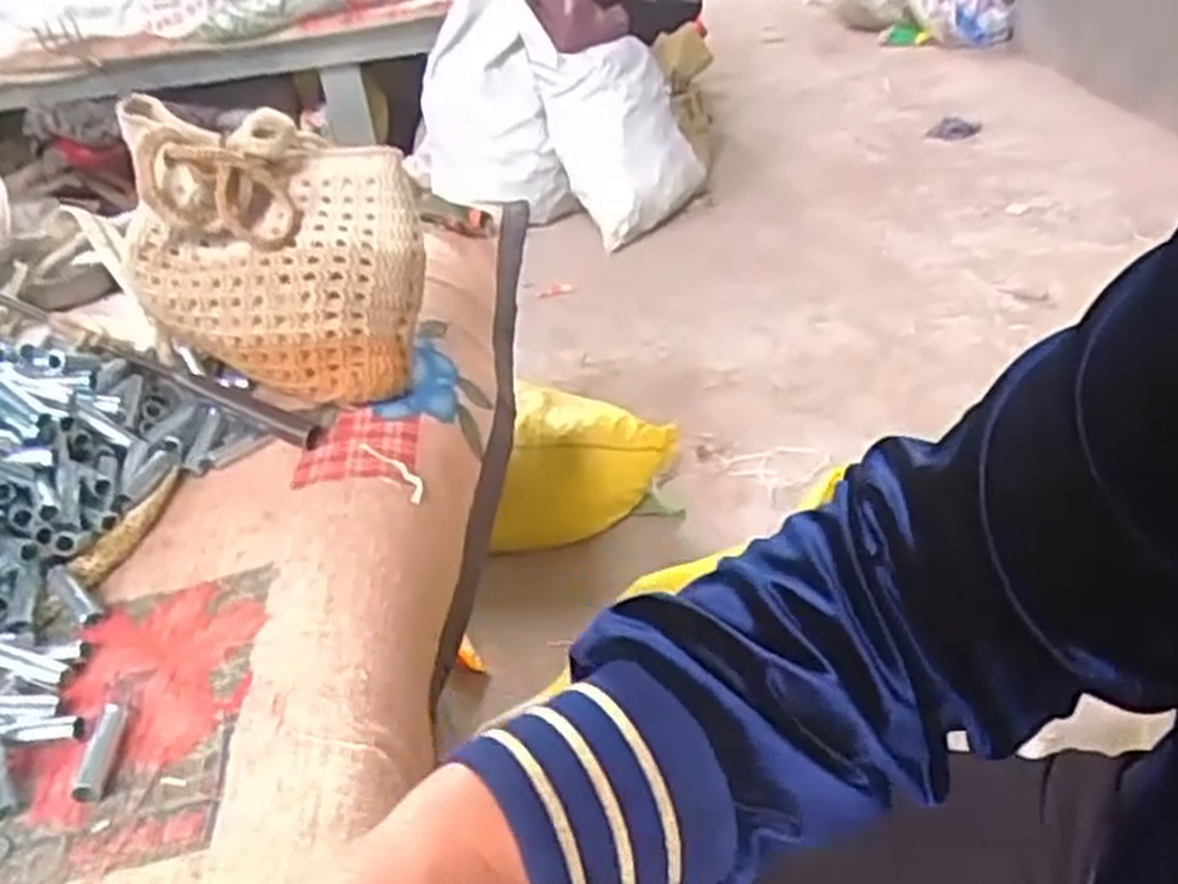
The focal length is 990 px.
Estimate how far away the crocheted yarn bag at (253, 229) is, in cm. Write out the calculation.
Edge pixels: (271, 108), (271, 389)
Real size ≈ 18.4 cm
Size in pixels = 389 − 108 = 281 px
Depth = focal length × real size ÷ size in pixels = 990 × 18.4 ÷ 281 = 64.8 cm
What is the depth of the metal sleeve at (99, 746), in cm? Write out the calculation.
Edge pixels: (117, 703), (83, 802)
Real size ≈ 4.4 cm
Size in pixels = √((117 − 83)² + (802 − 703)²) = 105 px
Depth = focal length × real size ÷ size in pixels = 990 × 4.4 ÷ 105 = 41.5 cm
